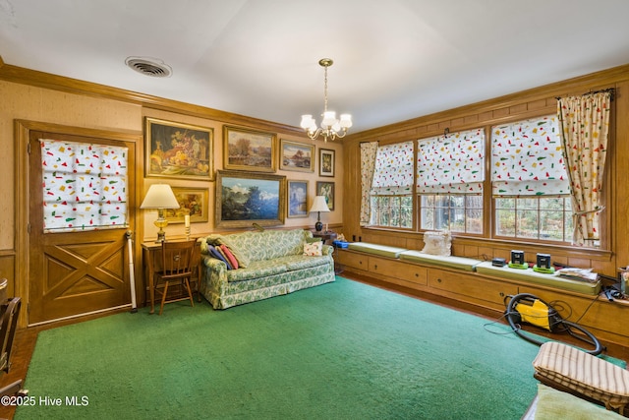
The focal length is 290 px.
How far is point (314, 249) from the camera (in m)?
4.969
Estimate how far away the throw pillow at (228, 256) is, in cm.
395.9
